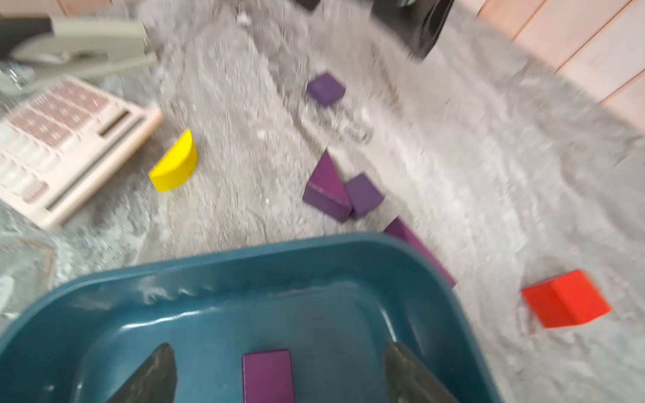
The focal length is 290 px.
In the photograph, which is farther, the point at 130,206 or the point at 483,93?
the point at 483,93

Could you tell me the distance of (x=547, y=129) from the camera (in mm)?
349

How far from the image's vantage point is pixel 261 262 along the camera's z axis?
6.65 inches

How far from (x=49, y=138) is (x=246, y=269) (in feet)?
0.662

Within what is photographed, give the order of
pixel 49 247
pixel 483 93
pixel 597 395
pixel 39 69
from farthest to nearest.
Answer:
1. pixel 483 93
2. pixel 39 69
3. pixel 597 395
4. pixel 49 247

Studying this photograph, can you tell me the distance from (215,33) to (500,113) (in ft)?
1.116

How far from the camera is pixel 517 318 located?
0.803 ft

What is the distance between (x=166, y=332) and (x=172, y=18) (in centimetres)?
34.3

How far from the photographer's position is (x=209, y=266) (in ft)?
0.510

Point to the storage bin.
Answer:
(199,263)

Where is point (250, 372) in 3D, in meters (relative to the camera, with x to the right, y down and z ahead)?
(-0.042, 0.092, 0.163)

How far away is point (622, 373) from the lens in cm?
24.2

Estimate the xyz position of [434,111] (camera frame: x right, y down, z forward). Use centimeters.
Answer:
(11.9, -9.2, 33.3)

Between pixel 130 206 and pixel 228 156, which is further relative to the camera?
pixel 228 156

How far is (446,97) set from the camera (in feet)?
1.137

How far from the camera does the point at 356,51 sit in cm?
35.9

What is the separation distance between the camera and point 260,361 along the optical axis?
16.7cm

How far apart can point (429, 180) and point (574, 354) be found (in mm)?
156
